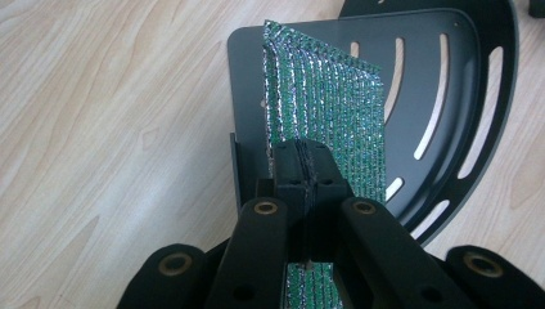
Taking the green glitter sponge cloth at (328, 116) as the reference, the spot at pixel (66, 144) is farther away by 7.3cm.
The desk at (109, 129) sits 22.9cm from the camera.
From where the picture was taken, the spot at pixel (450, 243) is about 22.2cm away.
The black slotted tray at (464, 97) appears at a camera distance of 23.7cm.
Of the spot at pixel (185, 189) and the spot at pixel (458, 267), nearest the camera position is the spot at pixel (458, 267).
